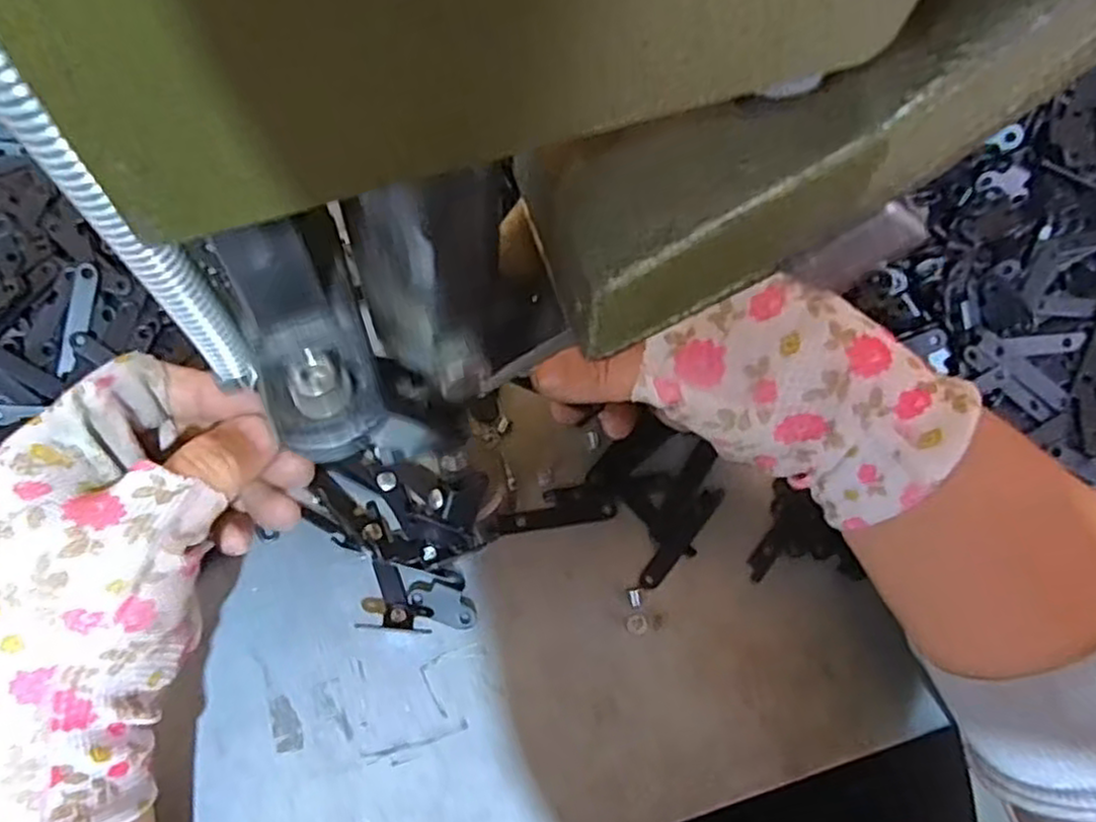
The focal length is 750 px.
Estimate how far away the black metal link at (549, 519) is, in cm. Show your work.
Opposite edges: (496, 524), (617, 510)
Physical span: about 5.1 cm
Span in the image = sqrt((617 - 496)^2 + (524 - 510)^2) = 122 px
Distance from the camera = focal length * physical span / span in the image = 750 * 5.1 / 122 = 31.4 cm
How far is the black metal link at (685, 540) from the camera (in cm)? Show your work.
Opposite edges: (711, 489), (650, 591)
Physical span: about 4.9 cm
Span in the image = sqrt((711 - 650)^2 + (591 - 489)^2) = 119 px
Distance from the camera = focal length * physical span / span in the image = 750 * 4.9 / 119 = 30.9 cm
